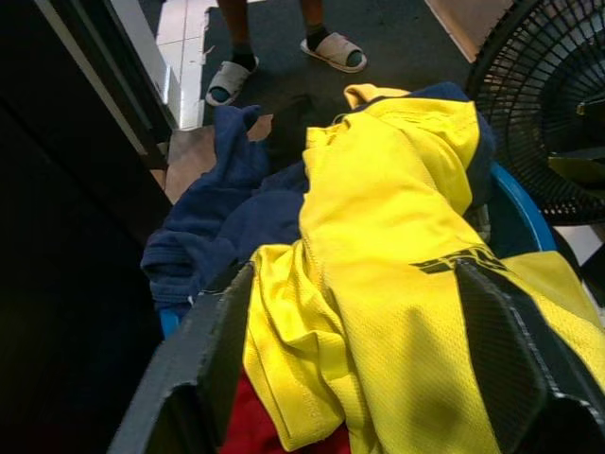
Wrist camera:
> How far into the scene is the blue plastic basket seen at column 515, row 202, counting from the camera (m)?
0.309 m
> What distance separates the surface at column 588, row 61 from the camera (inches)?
15.0 in
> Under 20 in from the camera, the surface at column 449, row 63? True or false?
false
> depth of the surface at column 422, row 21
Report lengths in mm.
1256 mm
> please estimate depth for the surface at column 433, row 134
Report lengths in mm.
312 mm
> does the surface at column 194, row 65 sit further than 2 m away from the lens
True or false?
false
